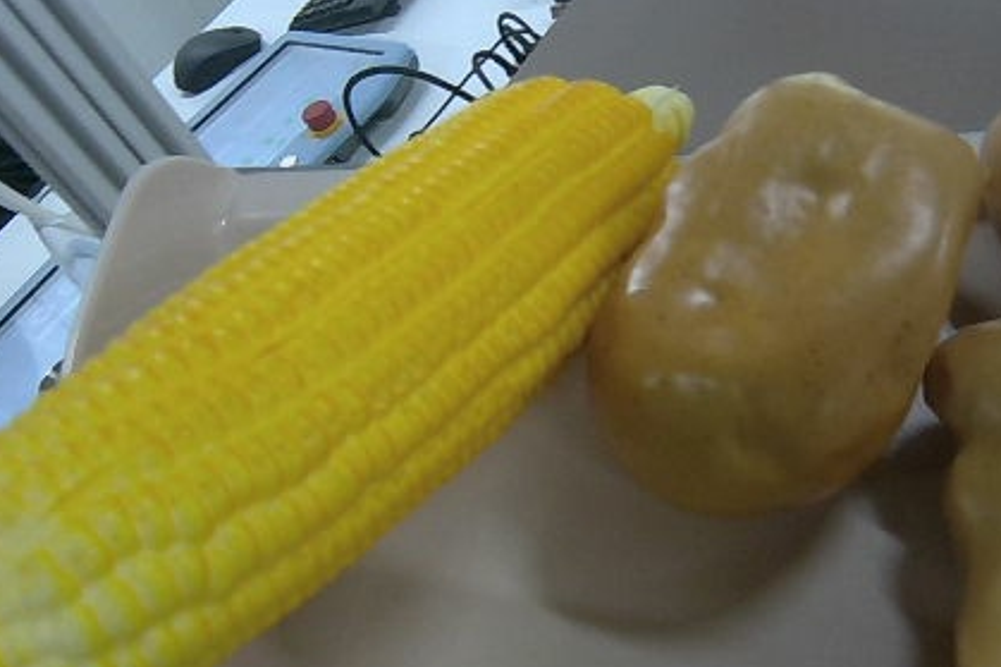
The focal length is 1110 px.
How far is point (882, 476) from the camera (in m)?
0.212
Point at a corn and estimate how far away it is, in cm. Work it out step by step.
Location: (247, 441)
Edge pixels: (153, 312), (346, 562)
Apparent size = √((346 - 153)² + (562 - 312)²) = 316 px
True size ≈ 4.5 cm
Depth = focal length · true size / apparent size = 1110 · 4.5 / 316 = 15.8 cm
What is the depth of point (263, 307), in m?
0.160
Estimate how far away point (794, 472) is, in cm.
18.2
